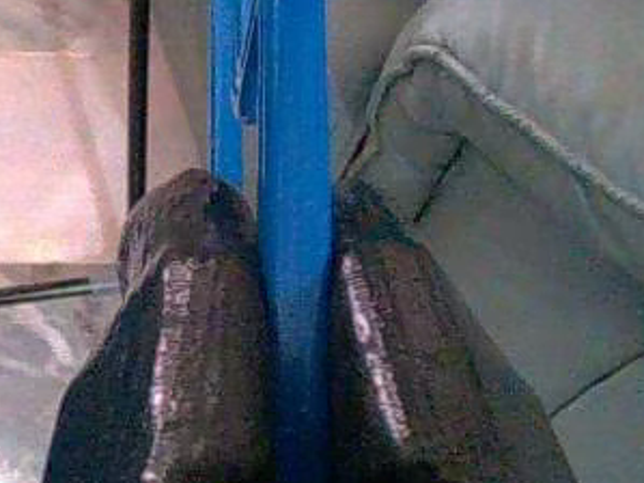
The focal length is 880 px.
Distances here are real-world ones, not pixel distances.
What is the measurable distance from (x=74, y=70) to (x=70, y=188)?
0.181 metres

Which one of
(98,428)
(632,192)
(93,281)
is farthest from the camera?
(93,281)

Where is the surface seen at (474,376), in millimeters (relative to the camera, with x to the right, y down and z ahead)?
(11, 10, 67)

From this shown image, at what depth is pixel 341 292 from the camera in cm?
7.1

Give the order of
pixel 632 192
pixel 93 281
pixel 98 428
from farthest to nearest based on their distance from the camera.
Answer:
pixel 93 281 > pixel 632 192 > pixel 98 428

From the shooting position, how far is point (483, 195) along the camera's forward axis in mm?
502

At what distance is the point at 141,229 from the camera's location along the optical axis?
3.22 inches

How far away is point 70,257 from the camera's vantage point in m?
0.910

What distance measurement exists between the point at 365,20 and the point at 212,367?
1.660ft

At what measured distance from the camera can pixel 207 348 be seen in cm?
6.4

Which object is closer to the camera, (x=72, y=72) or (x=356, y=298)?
(x=356, y=298)

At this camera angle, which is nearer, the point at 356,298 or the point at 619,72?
the point at 356,298

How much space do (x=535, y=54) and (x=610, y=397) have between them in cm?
16.9

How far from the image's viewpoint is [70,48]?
106.4 centimetres

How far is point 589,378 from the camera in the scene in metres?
0.468

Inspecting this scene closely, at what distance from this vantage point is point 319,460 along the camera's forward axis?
7.1 centimetres

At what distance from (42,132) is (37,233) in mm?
140

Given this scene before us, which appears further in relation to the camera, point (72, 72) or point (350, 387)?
point (72, 72)

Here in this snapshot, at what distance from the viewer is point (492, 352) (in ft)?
0.233

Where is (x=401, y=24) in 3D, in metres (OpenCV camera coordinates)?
(0.047, -0.131, 0.540)

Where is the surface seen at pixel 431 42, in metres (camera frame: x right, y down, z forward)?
(0.057, -0.105, 0.471)
